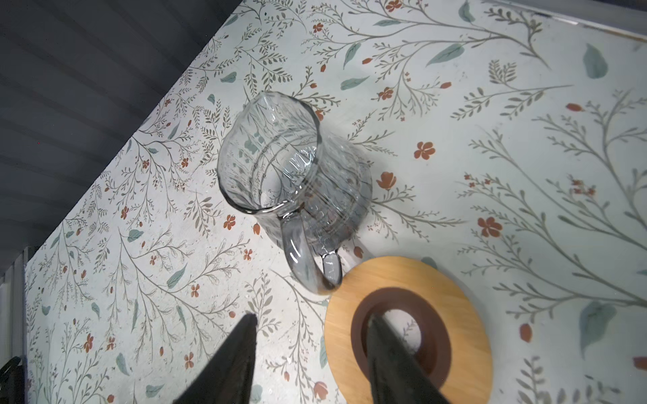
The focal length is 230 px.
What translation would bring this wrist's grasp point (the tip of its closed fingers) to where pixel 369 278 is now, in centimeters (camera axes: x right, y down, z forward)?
(4.3, 0.6, 7.2)

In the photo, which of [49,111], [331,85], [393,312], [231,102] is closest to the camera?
[393,312]

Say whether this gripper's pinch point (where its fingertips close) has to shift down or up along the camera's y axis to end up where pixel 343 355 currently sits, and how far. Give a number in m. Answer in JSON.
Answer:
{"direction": "down", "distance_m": 0.054}

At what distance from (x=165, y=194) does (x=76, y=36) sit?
9.71 inches

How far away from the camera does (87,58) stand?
0.34 m

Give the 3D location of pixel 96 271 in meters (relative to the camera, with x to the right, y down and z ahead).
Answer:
(-0.315, 0.103, 0.332)

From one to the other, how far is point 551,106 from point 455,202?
3.82 inches

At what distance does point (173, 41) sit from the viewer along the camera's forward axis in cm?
39.3

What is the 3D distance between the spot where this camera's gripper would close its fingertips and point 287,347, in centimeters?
12.8

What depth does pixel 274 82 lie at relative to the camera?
0.30m

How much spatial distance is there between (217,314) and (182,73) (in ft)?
1.36

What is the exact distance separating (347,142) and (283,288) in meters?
0.15

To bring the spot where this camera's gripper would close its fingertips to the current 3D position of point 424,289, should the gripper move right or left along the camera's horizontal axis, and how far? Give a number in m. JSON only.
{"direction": "right", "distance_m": 0.076}

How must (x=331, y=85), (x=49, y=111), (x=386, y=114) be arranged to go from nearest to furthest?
(x=386, y=114) < (x=331, y=85) < (x=49, y=111)

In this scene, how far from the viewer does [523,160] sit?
169 millimetres

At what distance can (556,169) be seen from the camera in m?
0.16

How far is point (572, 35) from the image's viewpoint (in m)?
0.18

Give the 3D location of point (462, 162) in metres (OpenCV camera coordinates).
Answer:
(0.123, -0.026, 0.185)

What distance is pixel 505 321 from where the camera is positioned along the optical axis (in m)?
0.15

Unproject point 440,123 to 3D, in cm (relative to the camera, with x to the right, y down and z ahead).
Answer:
(11.4, -6.1, 20.0)

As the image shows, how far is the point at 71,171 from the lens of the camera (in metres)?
0.41

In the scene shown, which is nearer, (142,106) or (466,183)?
(466,183)

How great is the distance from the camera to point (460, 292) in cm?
14.3

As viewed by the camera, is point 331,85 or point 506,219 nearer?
point 506,219

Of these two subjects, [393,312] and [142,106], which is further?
[142,106]

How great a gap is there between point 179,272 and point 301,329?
0.17m

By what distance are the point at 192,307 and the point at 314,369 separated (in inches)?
5.78
